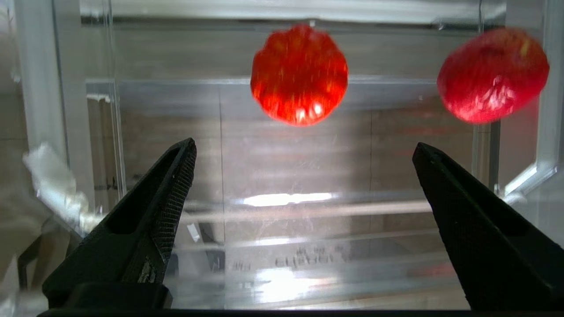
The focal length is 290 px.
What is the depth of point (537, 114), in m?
0.296
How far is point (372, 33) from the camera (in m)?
0.353
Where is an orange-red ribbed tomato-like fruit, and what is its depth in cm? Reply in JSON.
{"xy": [300, 69], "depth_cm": 20.9}
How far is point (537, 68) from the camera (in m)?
0.219
